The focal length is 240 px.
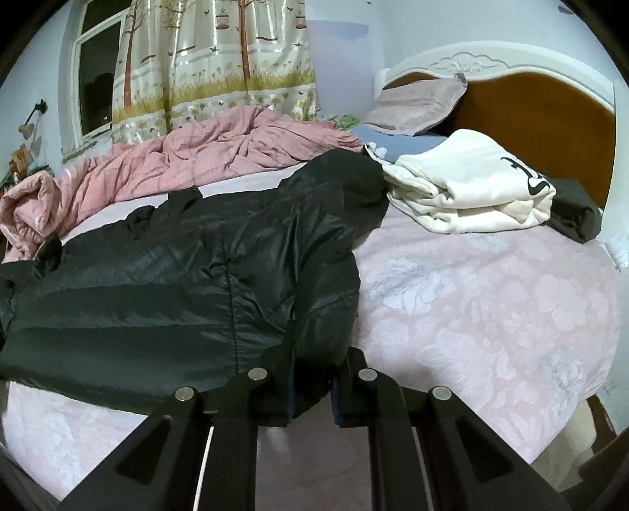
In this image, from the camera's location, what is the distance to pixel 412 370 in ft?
0.425

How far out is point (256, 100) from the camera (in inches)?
42.08

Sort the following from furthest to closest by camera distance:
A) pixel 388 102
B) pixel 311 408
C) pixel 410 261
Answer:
pixel 388 102
pixel 410 261
pixel 311 408

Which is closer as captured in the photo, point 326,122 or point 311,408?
point 311,408

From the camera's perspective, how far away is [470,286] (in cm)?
18.4

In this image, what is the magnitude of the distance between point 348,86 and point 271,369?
5.143 feet

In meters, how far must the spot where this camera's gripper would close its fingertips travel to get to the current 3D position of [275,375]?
0.052

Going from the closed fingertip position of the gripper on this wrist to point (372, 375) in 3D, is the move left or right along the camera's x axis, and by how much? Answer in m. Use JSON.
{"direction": "right", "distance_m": 0.020}

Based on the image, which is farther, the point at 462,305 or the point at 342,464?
the point at 462,305

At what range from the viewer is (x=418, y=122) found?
2.145ft

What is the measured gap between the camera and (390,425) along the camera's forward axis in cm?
5.4

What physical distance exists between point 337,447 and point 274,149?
67.8cm

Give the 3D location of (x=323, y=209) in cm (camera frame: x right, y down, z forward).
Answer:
(0.7, -3.9, 16.8)

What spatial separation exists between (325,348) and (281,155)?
62.4cm

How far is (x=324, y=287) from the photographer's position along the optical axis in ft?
0.420

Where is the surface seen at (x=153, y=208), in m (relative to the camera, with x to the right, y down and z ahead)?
(-0.317, -0.112, 0.392)

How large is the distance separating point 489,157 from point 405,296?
0.337 metres

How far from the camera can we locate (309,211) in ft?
0.557

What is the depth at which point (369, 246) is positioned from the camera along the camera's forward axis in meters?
0.264

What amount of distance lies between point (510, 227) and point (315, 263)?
32.8cm

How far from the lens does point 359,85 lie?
1161mm

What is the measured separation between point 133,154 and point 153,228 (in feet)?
1.823

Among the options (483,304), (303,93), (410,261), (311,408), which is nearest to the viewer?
(311,408)

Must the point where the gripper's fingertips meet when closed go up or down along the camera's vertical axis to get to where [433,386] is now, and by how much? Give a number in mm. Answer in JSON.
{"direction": "down", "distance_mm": 35}

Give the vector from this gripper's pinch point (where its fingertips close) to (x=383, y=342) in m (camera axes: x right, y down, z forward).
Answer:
(0.045, 0.015, 0.021)

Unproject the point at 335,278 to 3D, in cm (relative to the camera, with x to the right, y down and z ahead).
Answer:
(1.2, 0.7, 13.0)

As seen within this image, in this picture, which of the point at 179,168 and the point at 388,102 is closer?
the point at 179,168
